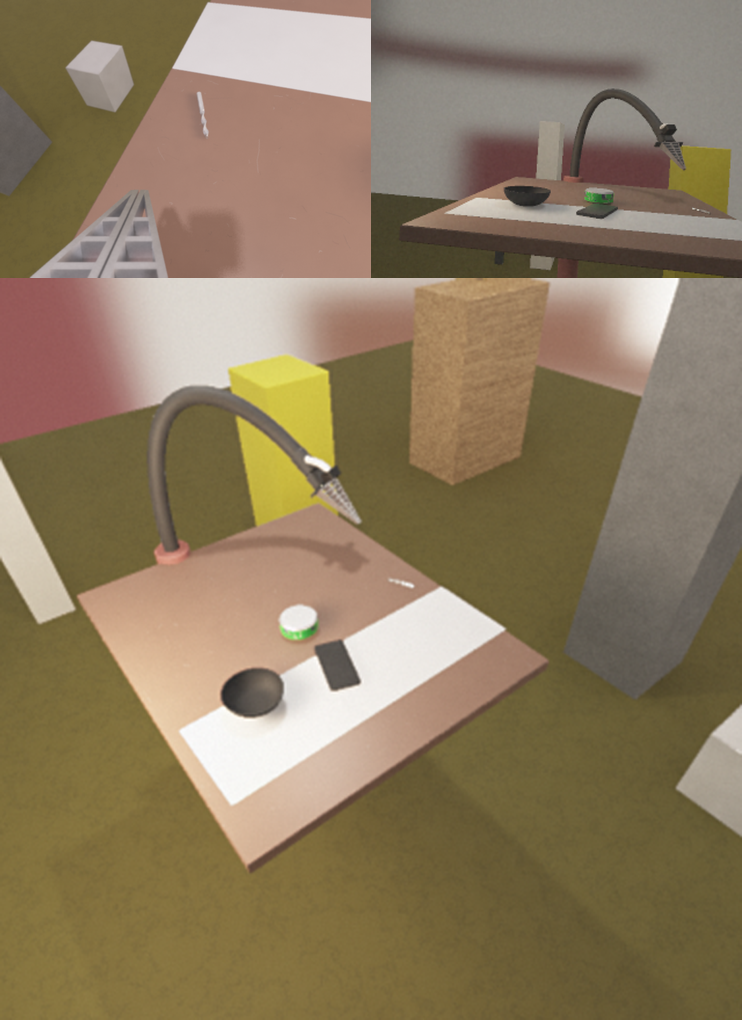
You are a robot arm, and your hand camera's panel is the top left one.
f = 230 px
<question>Depth to point (353,34), please.</question>
<answer>around 37.4cm</answer>
<question>Tell me how far into the scene point (190,79) sits, measured from the camera.</question>
<answer>around 33.3cm</answer>
<question>Is point (73,150) or point (133,0) the nearer one?</question>
<answer>point (73,150)</answer>
<question>Estimate the distance that separates point (133,0) and point (235,77).</question>
<answer>around 264.3cm</answer>
<question>depth of point (304,78)</question>
<answer>around 32.2cm</answer>
<question>Give me the range from the camera to point (315,199).</question>
<answer>around 22.6cm</answer>
<question>how about point (235,77), is it farther than 16cm from the camera</question>
<answer>yes</answer>
